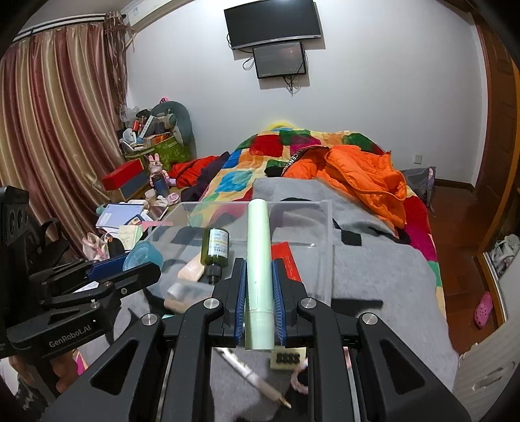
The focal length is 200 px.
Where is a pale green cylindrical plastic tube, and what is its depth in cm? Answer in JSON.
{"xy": [259, 269], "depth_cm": 11.0}
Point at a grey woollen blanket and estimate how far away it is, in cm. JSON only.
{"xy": [383, 279], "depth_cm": 21.5}
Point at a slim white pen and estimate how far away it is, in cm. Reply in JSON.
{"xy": [250, 378], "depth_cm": 14.5}
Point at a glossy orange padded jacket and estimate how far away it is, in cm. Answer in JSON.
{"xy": [361, 172], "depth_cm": 45.6}
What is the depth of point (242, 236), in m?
0.340
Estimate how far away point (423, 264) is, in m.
0.230
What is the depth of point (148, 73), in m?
1.492
